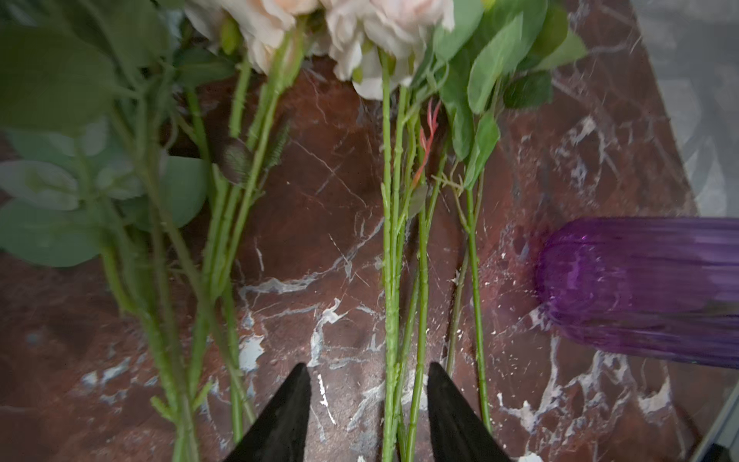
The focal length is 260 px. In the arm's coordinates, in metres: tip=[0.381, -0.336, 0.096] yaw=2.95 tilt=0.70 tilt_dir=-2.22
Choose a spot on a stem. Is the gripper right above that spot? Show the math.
Stem: at (470, 198)
Going straight down, the gripper lands at: (322, 333)
Error right in the picture ≈ 0.109 m
Error up in the picture ≈ 0.088 m
Picture right, in the arm's axes = (cos(yaw), sin(yaw)) = (cos(2.95), sin(2.95)) = (-0.982, 0.190)
Picture up, in the arm's axes = (-sin(yaw), cos(yaw)) = (-0.190, -0.982)
Move = error right × picture right + error up × picture up = 0.109 × (-0.982, 0.190) + 0.088 × (-0.190, -0.982) = (-0.124, -0.066) m
Goal = tip + move = (0.381, -0.336) + (-0.124, -0.066) = (0.257, -0.402) m
Length of the move = √((-0.124)² + (-0.066)²) = 0.140 m
Lined up (within 0.02 m)? 0.140 ≥ 0.02, so no
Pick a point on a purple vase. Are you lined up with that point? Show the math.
Purple vase: at (637, 281)
Going straight down, the gripper lands at: (322, 333)
Error right in the picture ≈ 0.200 m
Error up in the picture ≈ 0.029 m
Picture right, in the arm's axes = (cos(yaw), sin(yaw)) = (cos(2.95), sin(2.95)) = (-0.982, 0.190)
Picture up, in the arm's axes = (-sin(yaw), cos(yaw)) = (-0.190, -0.982)
Move = error right × picture right + error up × picture up = 0.200 × (-0.982, 0.190) + 0.029 × (-0.190, -0.982) = (-0.202, 0.010) m
Goal = tip + move = (0.381, -0.336) + (-0.202, 0.010) = (0.179, -0.326) m
Length of the move = √((-0.202)² + 0.010²) = 0.202 m
Lined up (within 0.02 m)? 0.202 ≥ 0.02, so no
